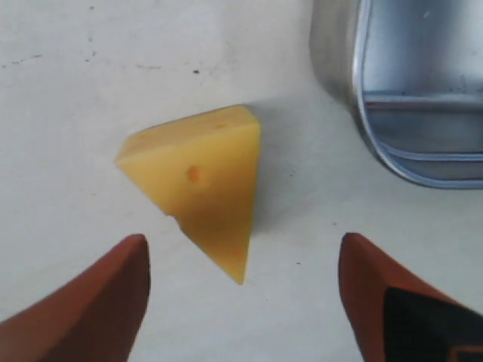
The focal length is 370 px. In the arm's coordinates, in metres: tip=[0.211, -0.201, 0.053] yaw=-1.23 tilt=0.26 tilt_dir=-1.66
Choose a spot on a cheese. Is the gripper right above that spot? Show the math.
Cheese: pixel (200, 176)
Spot straight below the gripper: (231, 223)
Gap right in the image ~ -0.011 m
Gap up in the image ~ 0.021 m
Image right, in the arm's axes = (cos(yaw), sin(yaw)) = (cos(-1.23), sin(-1.23)) = (0.334, -0.942)
Image up, in the arm's axes = (-sin(yaw), cos(yaw)) = (0.942, 0.334)
Move = gap right * image right + gap up * image up = -0.011 * (0.334, -0.942) + 0.021 * (0.942, 0.334) = (0.016, 0.017) m
Target = tip + move = (0.211, -0.201) + (0.016, 0.017) = (0.227, -0.184) m
Length of the move = sqrt(0.016**2 + 0.017**2) = 0.023 m
Lined up (within 0.02 m)? 0.023 >= 0.02, so no
